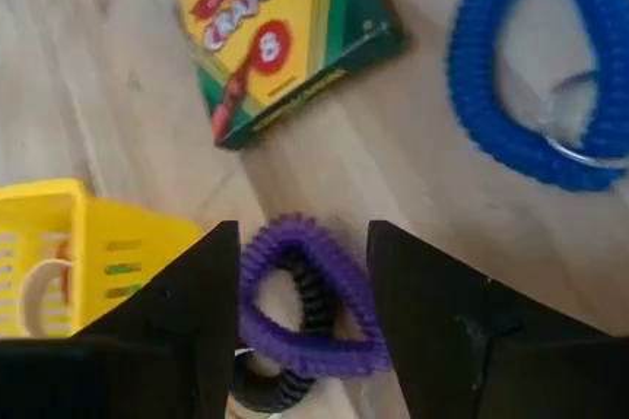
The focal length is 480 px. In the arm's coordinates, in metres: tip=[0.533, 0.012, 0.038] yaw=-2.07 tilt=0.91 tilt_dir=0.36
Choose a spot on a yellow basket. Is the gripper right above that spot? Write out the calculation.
Yellow basket: at (22, 222)
Where the gripper would land: (390, 238)
Error right in the image ≈ -0.156 m
Error up in the image ≈ 0.007 m
Image right, in the arm's axes = (cos(yaw), sin(yaw)) = (cos(-2.07), sin(-2.07)) = (-0.479, -0.878)
Image up, in the arm's axes = (-sin(yaw), cos(yaw)) = (0.878, -0.479)
Move = error right × image right + error up × image up = -0.156 × (-0.479, -0.878) + 0.007 × (0.878, -0.479) = (0.081, 0.134) m
Goal = tip + move = (0.533, 0.012) + (0.081, 0.134) = (0.614, 0.146) m
Distance to move = √(0.081² + 0.134²) = 0.157 m
Lined up (within 0.02 m)? 0.157 ≥ 0.02, so no
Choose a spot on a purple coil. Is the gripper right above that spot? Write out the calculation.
Purple coil: at (311, 355)
Where the gripper would land: (390, 238)
Error right in the image ≈ -0.016 m
Error up in the image ≈ -0.031 m
Image right, in the arm's axes = (cos(yaw), sin(yaw)) = (cos(-2.07), sin(-2.07)) = (-0.479, -0.878)
Image up, in the arm's axes = (-sin(yaw), cos(yaw)) = (0.878, -0.479)
Move = error right × image right + error up × image up = -0.016 × (-0.479, -0.878) + (-0.031) × (0.878, -0.479) = (-0.020, 0.029) m
Goal = tip + move = (0.533, 0.012) + (-0.020, 0.029) = (0.513, 0.041) m
Distance to move = √((-0.020)² + 0.029²) = 0.035 m
Lined up (within 0.02 m)? 0.035 ≥ 0.02, so no
